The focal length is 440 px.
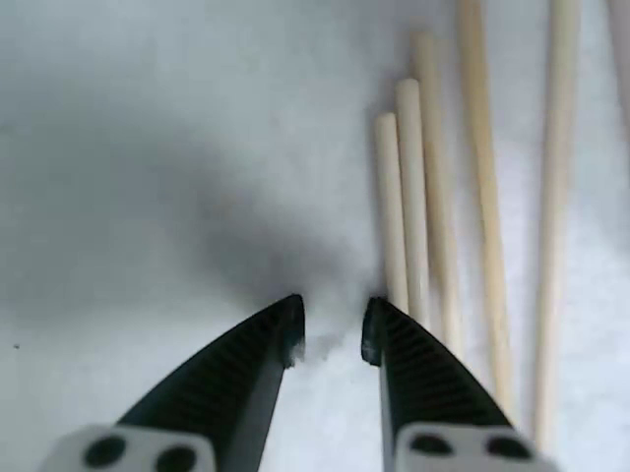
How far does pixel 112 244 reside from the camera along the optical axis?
0.460 ft

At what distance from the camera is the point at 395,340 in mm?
112

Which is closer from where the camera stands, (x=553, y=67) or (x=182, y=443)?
(x=182, y=443)

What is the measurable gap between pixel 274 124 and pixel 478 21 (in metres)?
0.065

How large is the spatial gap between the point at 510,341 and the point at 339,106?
0.334 feet

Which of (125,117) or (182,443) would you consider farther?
(125,117)

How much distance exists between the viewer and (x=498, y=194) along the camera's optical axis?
0.143m

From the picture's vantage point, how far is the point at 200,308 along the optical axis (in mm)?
148

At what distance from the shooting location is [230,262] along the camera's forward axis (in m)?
0.145

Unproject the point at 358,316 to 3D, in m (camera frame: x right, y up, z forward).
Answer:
(0.012, -0.027, 0.152)

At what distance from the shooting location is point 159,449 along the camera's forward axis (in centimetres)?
7.4

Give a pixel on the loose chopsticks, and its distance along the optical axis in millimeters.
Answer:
(406, 197), 137 millimeters

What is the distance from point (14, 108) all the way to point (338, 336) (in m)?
0.121

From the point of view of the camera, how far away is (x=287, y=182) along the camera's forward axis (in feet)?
0.454

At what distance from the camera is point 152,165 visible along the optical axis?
13.4 cm

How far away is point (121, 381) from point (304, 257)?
77mm

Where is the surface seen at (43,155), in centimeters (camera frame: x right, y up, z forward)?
(-8.3, 2.4, 13.1)
